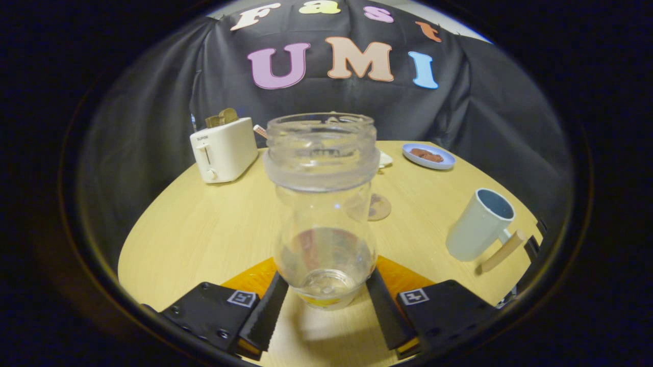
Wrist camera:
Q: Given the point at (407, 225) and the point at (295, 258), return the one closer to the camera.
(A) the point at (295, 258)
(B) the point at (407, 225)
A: A
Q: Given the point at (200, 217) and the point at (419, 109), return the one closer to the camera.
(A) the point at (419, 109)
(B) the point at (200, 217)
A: B
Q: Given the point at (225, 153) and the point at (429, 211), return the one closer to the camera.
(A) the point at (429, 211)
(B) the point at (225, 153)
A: A
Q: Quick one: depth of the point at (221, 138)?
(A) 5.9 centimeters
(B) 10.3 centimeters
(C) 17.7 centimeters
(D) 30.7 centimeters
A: D
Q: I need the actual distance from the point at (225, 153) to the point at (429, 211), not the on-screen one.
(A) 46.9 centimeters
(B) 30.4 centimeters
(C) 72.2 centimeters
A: A
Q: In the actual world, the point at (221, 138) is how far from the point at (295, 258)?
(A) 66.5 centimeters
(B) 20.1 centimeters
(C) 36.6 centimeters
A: C
